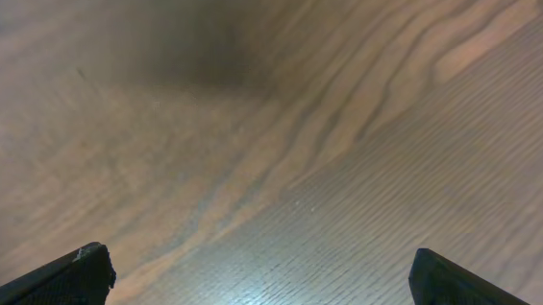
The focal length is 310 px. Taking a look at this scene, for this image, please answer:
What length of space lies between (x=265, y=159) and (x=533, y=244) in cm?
21.9

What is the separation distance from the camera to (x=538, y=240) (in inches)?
9.81

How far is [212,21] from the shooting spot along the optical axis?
0.837 ft

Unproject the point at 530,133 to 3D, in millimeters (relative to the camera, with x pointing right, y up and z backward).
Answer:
(204, 15, -253)

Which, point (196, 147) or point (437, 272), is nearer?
point (437, 272)

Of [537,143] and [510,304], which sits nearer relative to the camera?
[510,304]

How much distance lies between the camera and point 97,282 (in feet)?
0.288

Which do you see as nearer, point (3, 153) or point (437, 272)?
point (437, 272)

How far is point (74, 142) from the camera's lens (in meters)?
0.248

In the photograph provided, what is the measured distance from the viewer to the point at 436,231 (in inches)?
9.76

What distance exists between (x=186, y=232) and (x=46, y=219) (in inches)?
4.62

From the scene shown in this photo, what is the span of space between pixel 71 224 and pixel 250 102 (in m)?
0.177

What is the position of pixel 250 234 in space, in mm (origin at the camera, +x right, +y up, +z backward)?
(-17, -65, -246)

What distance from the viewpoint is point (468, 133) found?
0.253 meters

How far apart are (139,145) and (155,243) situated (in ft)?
0.263

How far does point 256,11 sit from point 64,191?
215 mm

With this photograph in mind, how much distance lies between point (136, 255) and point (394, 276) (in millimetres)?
205

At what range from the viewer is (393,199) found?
9.80 inches

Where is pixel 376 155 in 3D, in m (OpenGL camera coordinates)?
(0.083, -0.003, -0.251)

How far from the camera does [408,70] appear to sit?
255 millimetres

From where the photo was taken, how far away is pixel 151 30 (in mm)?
254
